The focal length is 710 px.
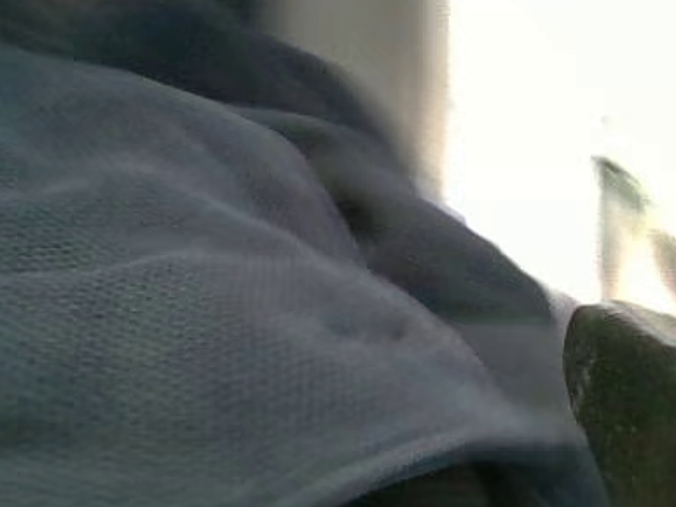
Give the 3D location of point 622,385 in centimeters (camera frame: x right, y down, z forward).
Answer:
(3.4, 1.6, 8.2)

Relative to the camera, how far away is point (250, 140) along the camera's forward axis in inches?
4.84

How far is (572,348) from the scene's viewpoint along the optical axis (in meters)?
0.097

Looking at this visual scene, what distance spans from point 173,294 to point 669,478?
54 mm

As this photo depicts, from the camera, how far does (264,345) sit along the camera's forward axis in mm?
74

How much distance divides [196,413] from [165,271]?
17mm

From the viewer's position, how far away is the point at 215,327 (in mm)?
73

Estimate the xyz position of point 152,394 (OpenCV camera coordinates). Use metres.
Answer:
(-0.017, 0.013, 0.067)

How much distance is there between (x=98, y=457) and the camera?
63mm

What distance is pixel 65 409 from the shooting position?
6.4cm

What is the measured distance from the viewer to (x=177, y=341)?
0.071m

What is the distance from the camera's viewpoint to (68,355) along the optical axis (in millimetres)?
66

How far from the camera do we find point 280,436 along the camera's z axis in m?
0.069

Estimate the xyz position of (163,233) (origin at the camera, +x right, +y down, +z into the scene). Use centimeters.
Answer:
(-2.0, -0.2, 8.4)
